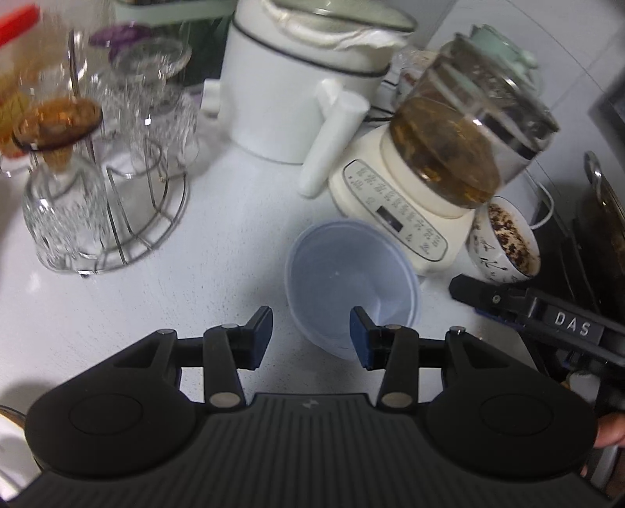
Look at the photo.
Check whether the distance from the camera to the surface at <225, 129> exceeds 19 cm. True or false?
True

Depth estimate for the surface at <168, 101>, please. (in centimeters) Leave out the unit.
18

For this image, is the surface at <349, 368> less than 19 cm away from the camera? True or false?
False

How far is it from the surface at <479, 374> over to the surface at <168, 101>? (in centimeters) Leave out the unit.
24

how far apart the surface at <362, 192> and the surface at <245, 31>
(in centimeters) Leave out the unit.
19

